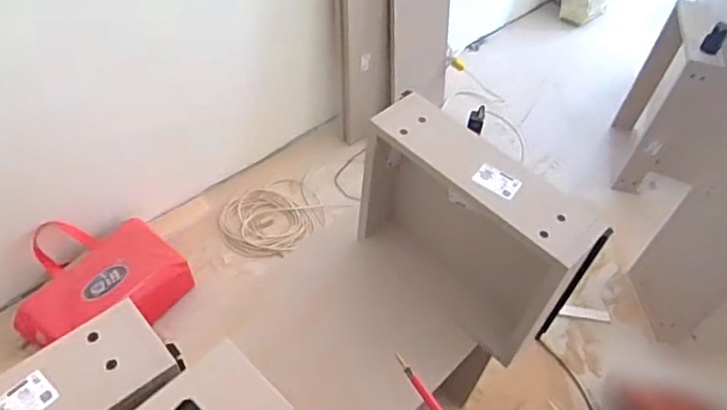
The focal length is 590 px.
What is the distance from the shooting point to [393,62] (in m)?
2.101

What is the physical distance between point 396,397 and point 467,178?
467 mm

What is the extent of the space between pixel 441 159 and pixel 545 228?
0.586ft

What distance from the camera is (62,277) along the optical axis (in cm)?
161.2

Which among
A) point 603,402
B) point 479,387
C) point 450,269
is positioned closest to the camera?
point 450,269

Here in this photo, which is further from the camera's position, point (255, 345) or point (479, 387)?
point (479, 387)

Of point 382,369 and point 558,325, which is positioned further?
point 558,325

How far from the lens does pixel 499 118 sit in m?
2.255

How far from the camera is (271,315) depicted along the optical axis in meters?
1.112

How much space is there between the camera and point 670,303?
1.735 metres

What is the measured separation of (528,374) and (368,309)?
804 millimetres

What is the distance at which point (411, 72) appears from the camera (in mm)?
2146

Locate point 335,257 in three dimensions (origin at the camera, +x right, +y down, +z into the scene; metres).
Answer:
(-0.052, 0.099, 1.114)

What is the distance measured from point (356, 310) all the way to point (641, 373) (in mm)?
1047

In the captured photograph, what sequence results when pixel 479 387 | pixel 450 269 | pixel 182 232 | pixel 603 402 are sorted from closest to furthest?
1. pixel 450 269
2. pixel 479 387
3. pixel 603 402
4. pixel 182 232

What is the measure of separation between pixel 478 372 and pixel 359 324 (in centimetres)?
48.9

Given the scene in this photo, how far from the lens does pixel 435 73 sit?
7.396 feet

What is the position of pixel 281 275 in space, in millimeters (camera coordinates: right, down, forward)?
(-156, 134, 1118)

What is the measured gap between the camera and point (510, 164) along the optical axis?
0.829m

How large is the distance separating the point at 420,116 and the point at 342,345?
46.8 centimetres

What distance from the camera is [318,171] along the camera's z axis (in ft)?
6.839

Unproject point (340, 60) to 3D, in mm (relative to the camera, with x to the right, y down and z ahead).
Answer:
(-78, -496, 2032)

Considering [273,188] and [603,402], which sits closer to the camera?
[603,402]
